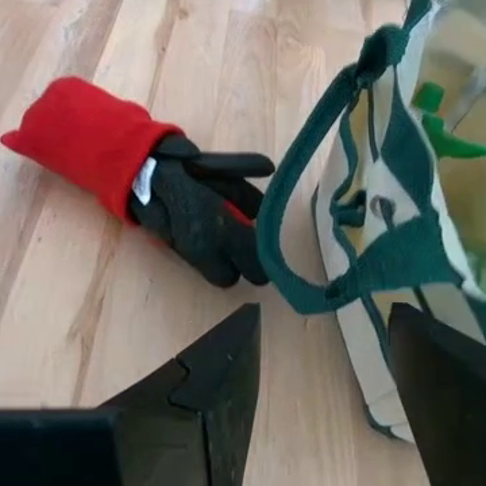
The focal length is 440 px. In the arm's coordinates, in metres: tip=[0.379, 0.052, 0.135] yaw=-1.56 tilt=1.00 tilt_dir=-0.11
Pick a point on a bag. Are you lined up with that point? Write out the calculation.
Bag: at (481, 88)
Where the gripper would land if it went straight down: (249, 444)
Offset right in the image ~ 0.112 m
Offset up in the image ~ 0.170 m
Image right, in the arm's axes = (cos(yaw), sin(yaw)) = (cos(-1.56), sin(-1.56)) = (0.011, -1.000)
Image up, in the arm's axes = (-sin(yaw), cos(yaw)) = (1.000, 0.011)
Move = offset right * image right + offset up * image up = 0.112 * (0.011, -1.000) + 0.170 * (1.000, 0.011) = (0.171, -0.110) m
New position = tip + move = (0.379, 0.052) + (0.171, -0.110) = (0.550, -0.058) m
Length of the move = sqrt(0.171**2 + (-0.110)**2) = 0.203 m
Lined up (within 0.02 m)? 0.203 >= 0.02, so no
